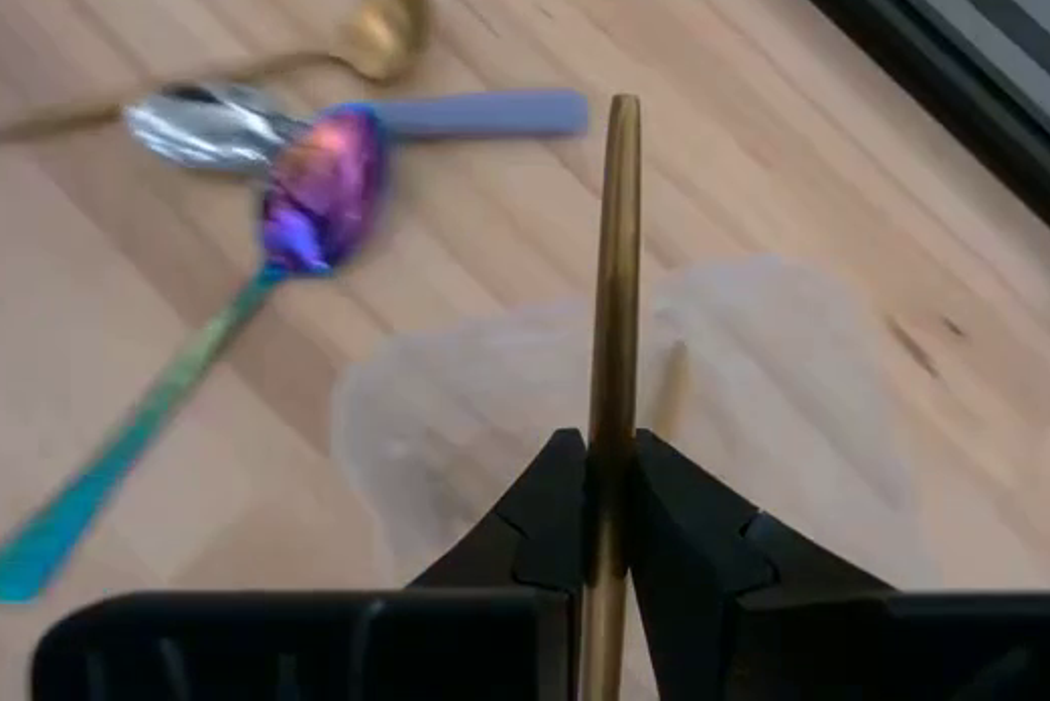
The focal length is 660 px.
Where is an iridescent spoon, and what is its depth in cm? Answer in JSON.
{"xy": [320, 198], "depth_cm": 23.1}
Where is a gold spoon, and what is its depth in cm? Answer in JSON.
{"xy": [378, 45], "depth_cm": 25.1}
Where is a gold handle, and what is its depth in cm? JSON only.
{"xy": [85, 114], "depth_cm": 24.8}
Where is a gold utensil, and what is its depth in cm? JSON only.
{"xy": [610, 431], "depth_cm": 9.7}
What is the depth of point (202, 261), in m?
0.245
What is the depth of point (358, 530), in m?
0.234
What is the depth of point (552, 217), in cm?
26.1
